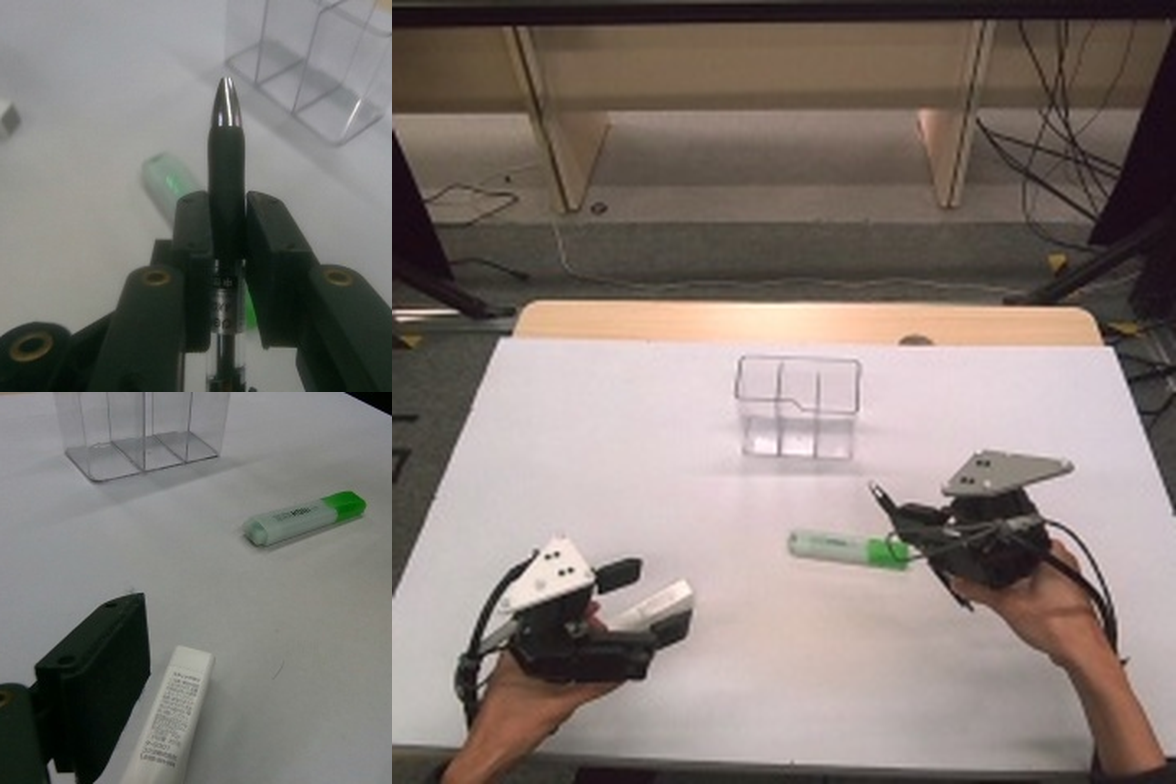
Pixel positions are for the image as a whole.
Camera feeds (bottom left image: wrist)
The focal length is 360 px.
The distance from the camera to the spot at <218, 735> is 159 millimetres.
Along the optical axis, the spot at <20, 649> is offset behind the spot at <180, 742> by 47 millimetres.
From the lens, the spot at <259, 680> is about 180 millimetres away.
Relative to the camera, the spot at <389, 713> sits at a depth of 171 millimetres.
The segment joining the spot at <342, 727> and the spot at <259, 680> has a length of 47 millimetres.
